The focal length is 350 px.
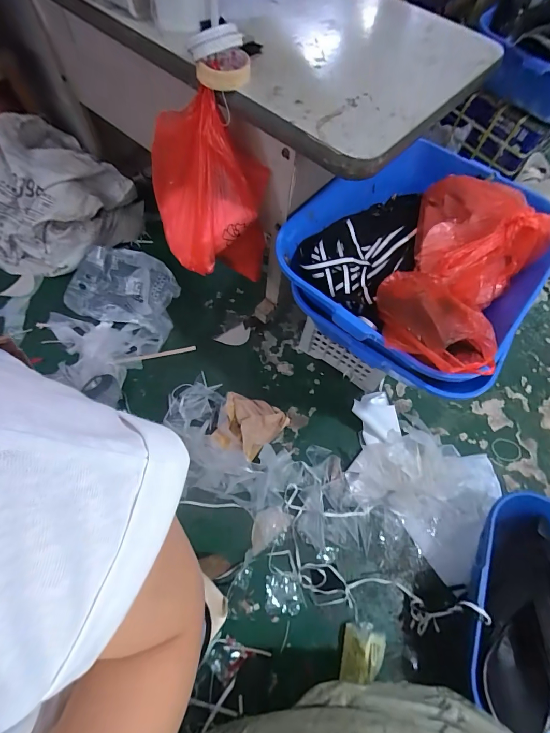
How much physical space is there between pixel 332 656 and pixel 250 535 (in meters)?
0.34

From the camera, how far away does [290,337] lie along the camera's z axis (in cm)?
122.3

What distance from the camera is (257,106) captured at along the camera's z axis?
55.7 centimetres

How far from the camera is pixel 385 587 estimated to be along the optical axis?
0.92 meters

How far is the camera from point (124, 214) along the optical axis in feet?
4.06

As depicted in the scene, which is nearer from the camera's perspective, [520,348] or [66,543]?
[66,543]

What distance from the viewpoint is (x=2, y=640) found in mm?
121

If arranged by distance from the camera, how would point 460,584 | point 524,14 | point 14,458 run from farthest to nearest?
point 524,14 → point 460,584 → point 14,458

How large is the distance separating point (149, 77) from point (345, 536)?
1.14 m

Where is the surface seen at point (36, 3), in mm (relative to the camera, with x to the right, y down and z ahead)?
(-469, -714, 691)

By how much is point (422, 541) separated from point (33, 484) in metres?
1.08

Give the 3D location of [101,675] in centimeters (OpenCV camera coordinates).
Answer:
(-11.7, 20.8, 23.6)

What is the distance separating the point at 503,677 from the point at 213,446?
0.86 meters

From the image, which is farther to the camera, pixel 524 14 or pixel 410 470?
pixel 524 14

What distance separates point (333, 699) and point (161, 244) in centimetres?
134.4

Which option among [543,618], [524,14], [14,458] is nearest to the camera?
[14,458]

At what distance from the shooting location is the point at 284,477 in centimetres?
101.8

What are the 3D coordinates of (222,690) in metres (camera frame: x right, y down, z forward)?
(-0.120, 0.745, 0.808)

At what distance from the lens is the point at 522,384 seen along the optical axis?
1.17 metres

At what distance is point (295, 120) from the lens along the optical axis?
55.6 centimetres

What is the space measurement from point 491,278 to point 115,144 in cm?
113.0

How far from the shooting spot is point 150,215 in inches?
49.75

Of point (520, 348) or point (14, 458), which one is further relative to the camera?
point (520, 348)
